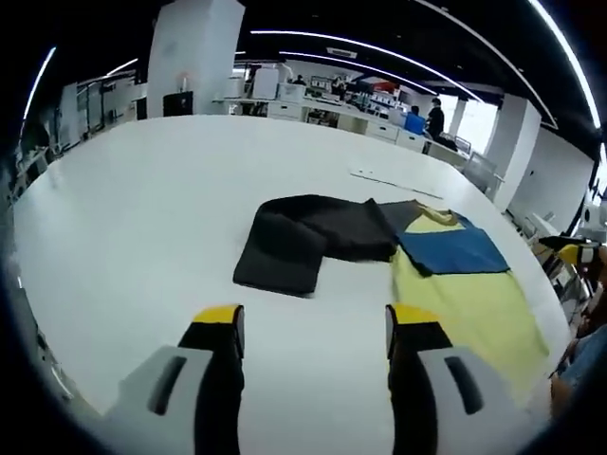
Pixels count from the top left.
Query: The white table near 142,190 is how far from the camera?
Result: 29.7 centimetres
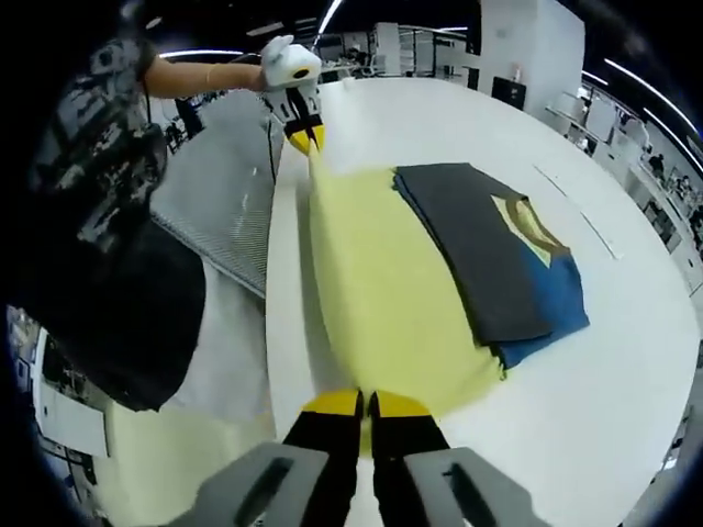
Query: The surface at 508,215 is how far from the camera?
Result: 27.2 centimetres
